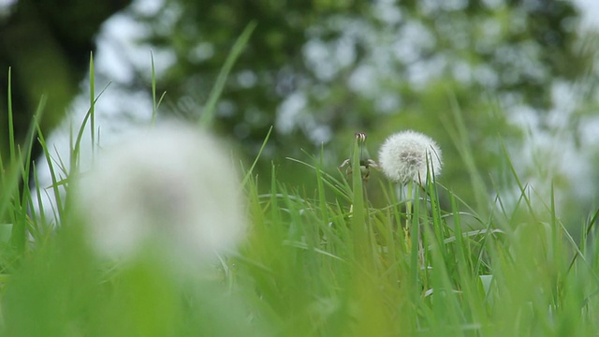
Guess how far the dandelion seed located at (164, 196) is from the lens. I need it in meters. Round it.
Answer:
0.34
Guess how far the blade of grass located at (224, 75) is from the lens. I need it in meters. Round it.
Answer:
0.41
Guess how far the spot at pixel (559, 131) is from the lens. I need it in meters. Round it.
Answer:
0.40
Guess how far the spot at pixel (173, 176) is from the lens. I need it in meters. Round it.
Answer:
0.34
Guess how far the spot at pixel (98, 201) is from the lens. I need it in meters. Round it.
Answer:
0.36
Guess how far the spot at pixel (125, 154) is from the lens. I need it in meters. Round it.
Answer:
0.34
